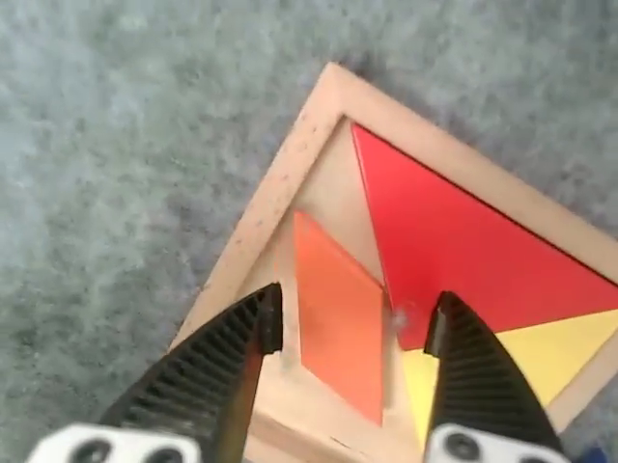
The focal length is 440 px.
The square wooden tray located at (280,184) is how far from the camera? In millimeters, please. No need to be exact. Format: JSON
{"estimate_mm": 124}

Answer this for the image: the point at (254,440) closer to the camera than the red triangle located at (463,252)? Format: JSON
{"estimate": false}

Estimate the camera's range to the orange parallelogram located at (337,318). In millimeters, please. No need to be exact. Format: JSON
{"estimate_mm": 133}

Estimate the camera's range to the point at (375,244). In millimeters, please. No need to be exact. Format: JSON
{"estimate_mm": 128}

How far away does the point at (297,329) sit from the point where this was shot? In millimeters, please. No need to be exact. Format: JSON
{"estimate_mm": 143}

Tell me the distance from the camera to the point at (548,60). In millimeters, please. No need to be exact. Format: JSON
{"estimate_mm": 119}

Along the viewing direction, how far away is the point at (456,245)? In millimeters, please. No need to be exact. Format: JSON
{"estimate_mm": 125}

Is the point at (519,201) at less than 60 mm from the camera? Format: JSON
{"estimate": false}

